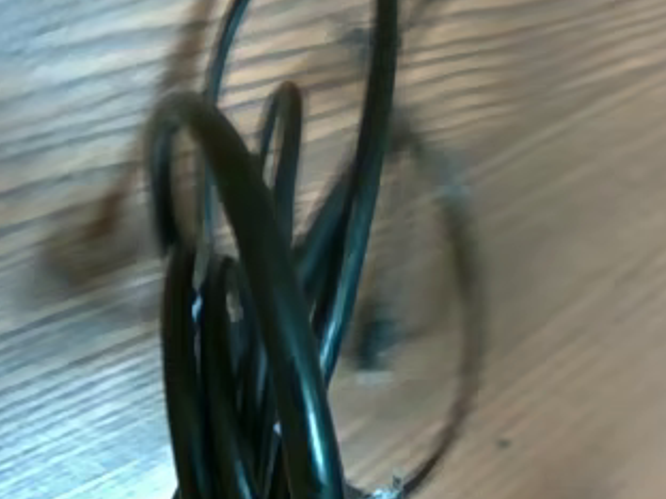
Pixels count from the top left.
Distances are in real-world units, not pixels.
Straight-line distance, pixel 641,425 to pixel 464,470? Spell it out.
One hundred twenty-seven millimetres.
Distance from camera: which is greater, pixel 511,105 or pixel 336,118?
Pixel 511,105.
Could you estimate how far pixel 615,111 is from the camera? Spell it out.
Three hundred thirteen millimetres.
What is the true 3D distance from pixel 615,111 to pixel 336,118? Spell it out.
One hundred forty-five millimetres.
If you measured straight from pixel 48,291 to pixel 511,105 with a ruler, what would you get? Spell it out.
One hundred eighty-seven millimetres.
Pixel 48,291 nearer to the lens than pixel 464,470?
Yes.
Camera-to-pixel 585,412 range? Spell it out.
Three hundred forty-five millimetres.
